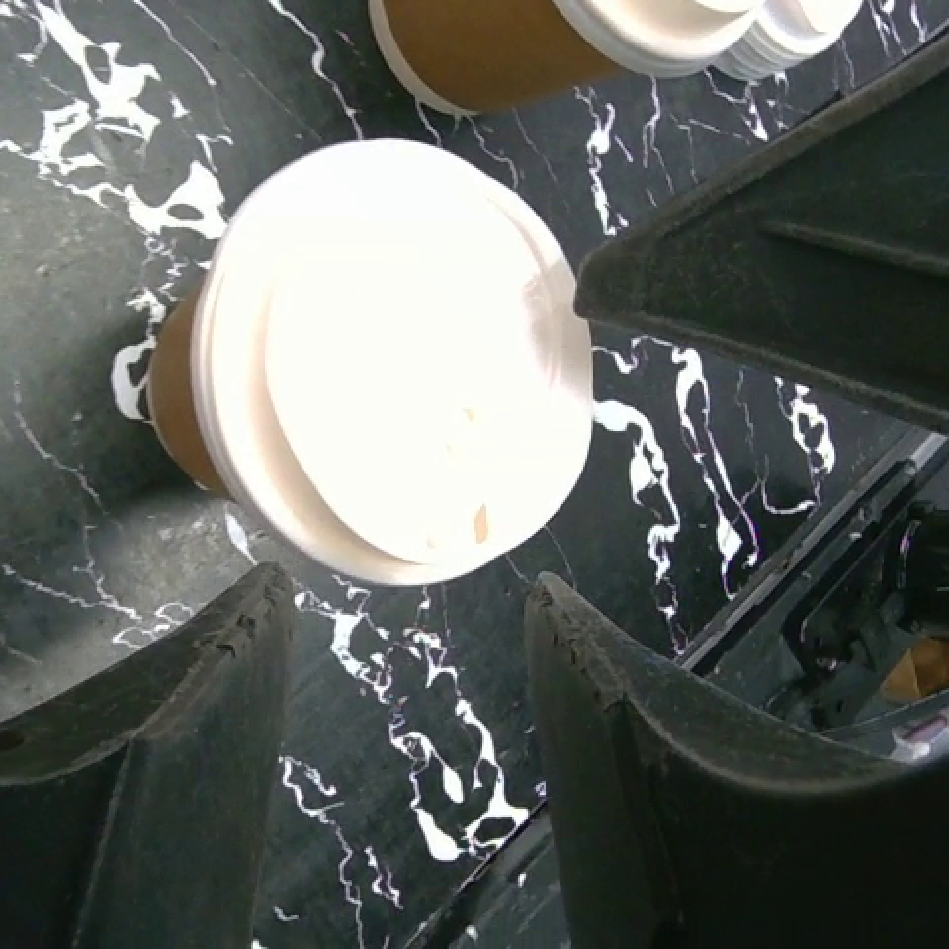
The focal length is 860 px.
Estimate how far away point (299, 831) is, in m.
0.267
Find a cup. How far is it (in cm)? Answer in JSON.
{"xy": [485, 54], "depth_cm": 23.8}
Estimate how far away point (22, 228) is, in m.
0.217
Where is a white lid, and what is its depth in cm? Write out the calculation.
Pixel: (356, 345)
Edge pixels: (391, 141), (391, 582)
Apparent size = 582 - 141 = 441 px
True size ≈ 8.4 cm
Depth = focal length × true size / apparent size = 860 × 8.4 / 441 = 16.4 cm
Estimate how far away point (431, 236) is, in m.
0.164
